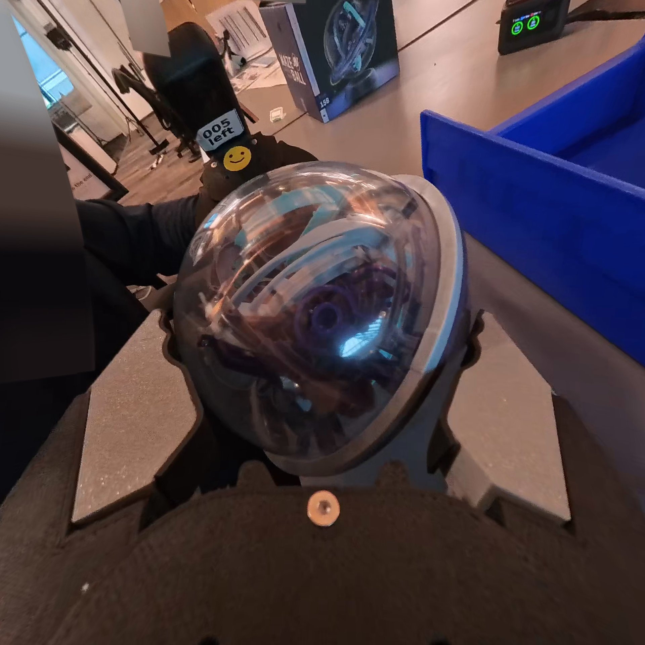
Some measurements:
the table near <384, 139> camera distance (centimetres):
41
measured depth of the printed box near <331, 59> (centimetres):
46
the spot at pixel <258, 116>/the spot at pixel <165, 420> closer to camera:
spot at pixel <165, 420>
